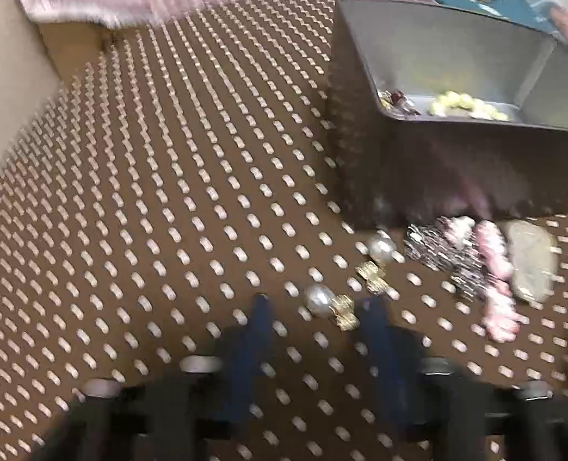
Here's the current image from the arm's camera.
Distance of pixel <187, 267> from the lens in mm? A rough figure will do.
about 145 mm
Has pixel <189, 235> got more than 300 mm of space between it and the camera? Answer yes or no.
no
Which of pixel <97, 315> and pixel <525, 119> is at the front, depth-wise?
pixel <97, 315>
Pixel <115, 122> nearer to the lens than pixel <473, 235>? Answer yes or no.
no
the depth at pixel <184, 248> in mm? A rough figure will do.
about 149 mm
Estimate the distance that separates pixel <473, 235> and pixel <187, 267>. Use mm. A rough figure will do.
about 132 mm
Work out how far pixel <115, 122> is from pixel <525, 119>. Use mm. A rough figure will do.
about 268 mm
